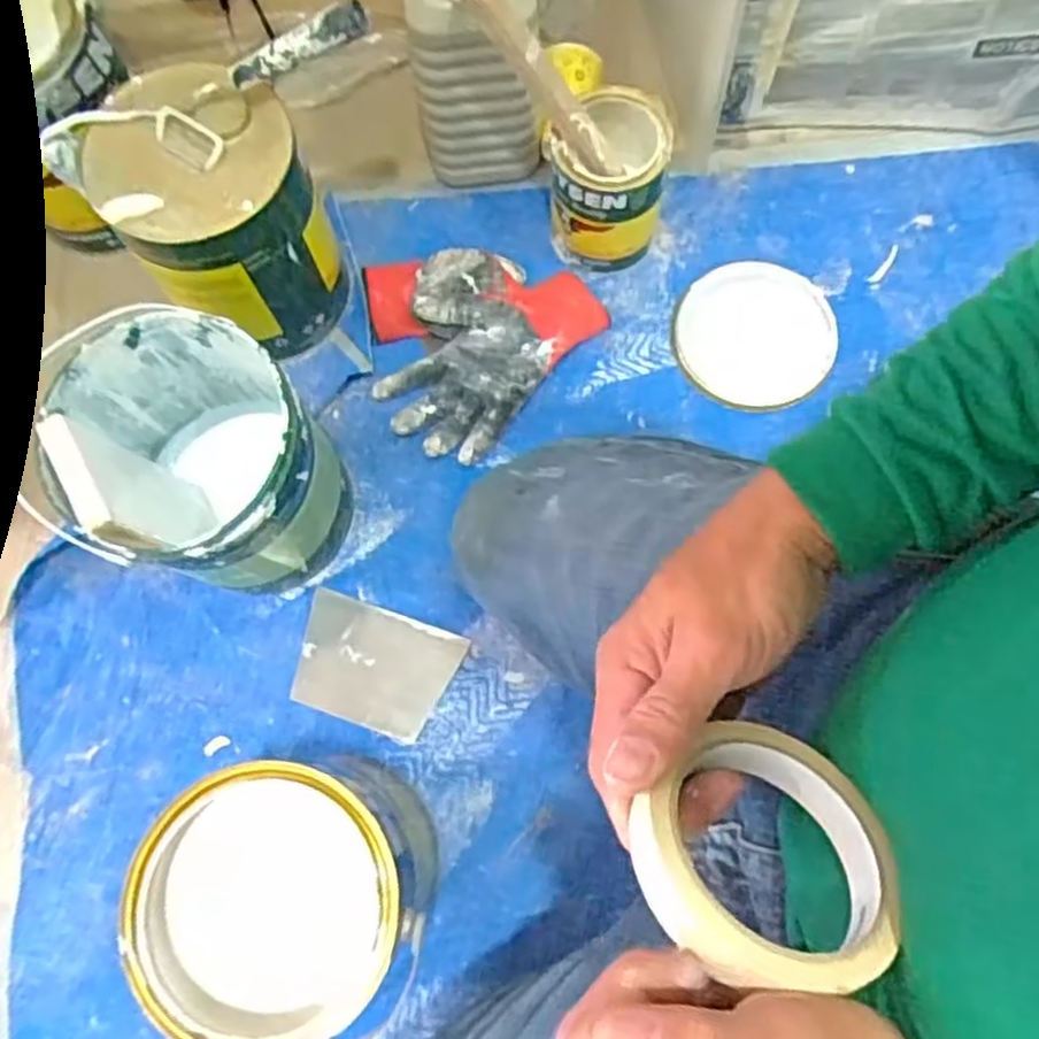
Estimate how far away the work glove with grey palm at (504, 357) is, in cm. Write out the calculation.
Endpoints: (582, 281), (423, 449)
Real size ≈ 21.7 cm
Apparent size = sqrt((582 - 423)^2 + (449 - 281)^2) = 231 px
Focal length ≈ 830 px
Distance from the camera = focal length * real size / apparent size = 830 * 21.7 / 231 = 78.0 cm
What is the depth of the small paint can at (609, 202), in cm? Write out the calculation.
Endpoints: (607, 86), (607, 269)
Real size ≈ 16.9 cm
Apparent size = 269 - 86 = 183 px
Distance from the camera = focal length * real size / apparent size = 830 * 16.9 / 183 = 76.7 cm
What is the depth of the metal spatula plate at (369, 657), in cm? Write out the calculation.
Endpoints: (302, 642), (443, 694)
Real size ≈ 13.2 cm
Apparent size = sqrt((443 - 302)^2 + (694 - 642)^2) = 150 px
Distance from the camera = focal length * real size / apparent size = 830 * 13.2 / 150 = 73.0 cm
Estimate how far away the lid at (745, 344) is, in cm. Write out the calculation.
Endpoints: (671, 335), (839, 335)
Real size ≈ 16.0 cm
Apparent size = 839 - 671 = 168 px
Distance from the camera = focal length * real size / apparent size = 830 * 16.0 / 168 = 79.0 cm
